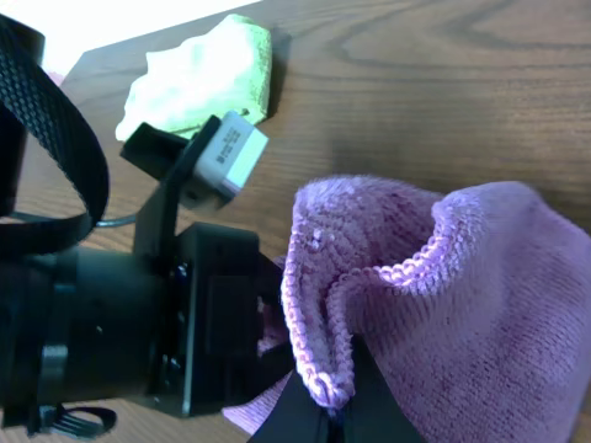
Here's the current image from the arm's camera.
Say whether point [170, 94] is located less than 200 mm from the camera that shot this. No
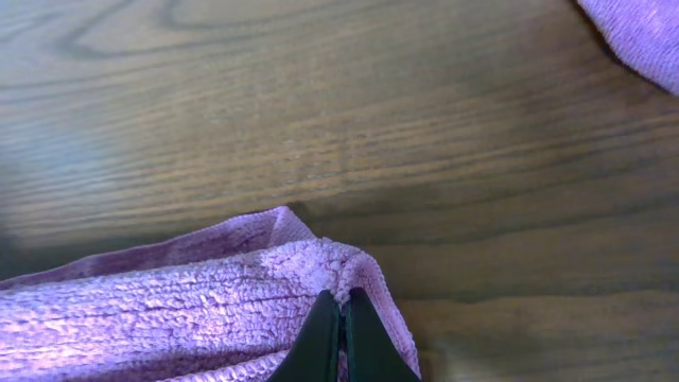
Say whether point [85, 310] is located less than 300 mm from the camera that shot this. Yes
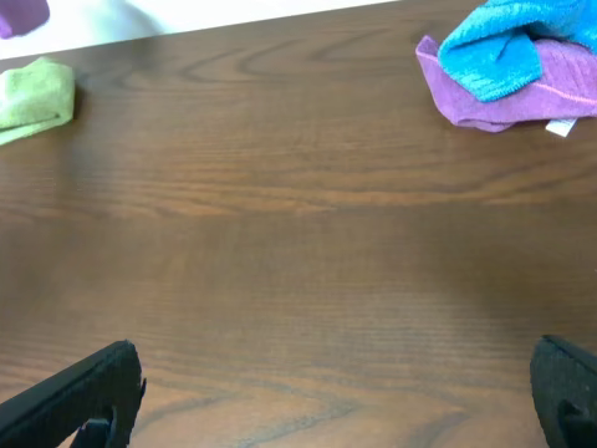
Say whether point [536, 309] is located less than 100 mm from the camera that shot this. No
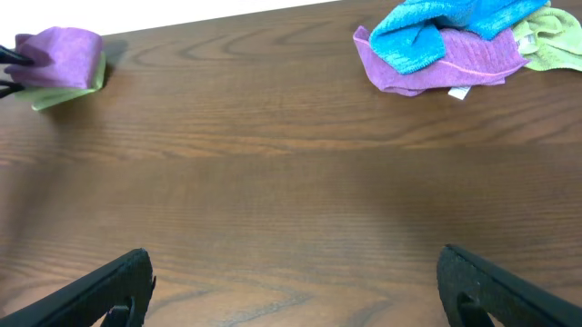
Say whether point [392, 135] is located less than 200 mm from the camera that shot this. No
